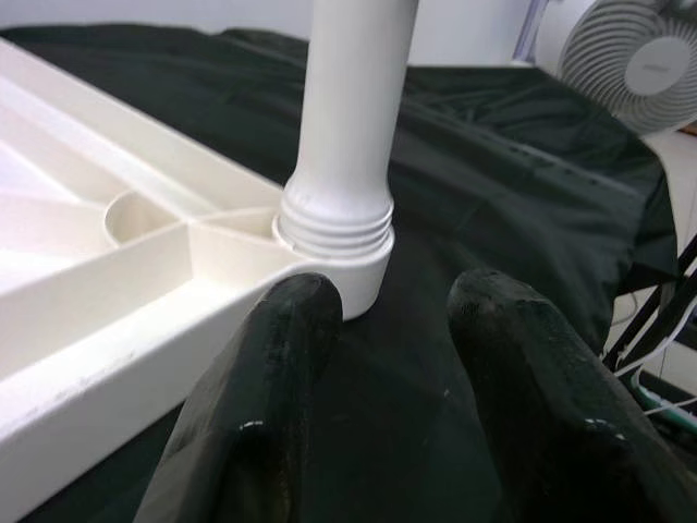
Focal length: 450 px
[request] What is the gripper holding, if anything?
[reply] The gripper does not appear to be holding anything, as its two fingers are apart with nothing between their tips.
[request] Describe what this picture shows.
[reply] Two dark gripper fingers point toward a white plastic post set in the corner of a ribbed white plastic piece, with a dark sheet beneath and a fan in the background.
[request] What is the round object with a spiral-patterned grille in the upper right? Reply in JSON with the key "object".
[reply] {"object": "fan"}
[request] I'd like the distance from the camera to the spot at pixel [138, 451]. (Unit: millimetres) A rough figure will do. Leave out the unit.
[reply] 137
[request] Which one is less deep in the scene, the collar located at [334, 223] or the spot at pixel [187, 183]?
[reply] collar located at [334, 223]
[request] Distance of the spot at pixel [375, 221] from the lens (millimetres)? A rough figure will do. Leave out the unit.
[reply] 178
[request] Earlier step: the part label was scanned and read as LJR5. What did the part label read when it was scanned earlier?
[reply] The part label read LJR5.
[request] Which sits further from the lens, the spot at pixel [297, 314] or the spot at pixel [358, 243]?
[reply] spot at pixel [358, 243]
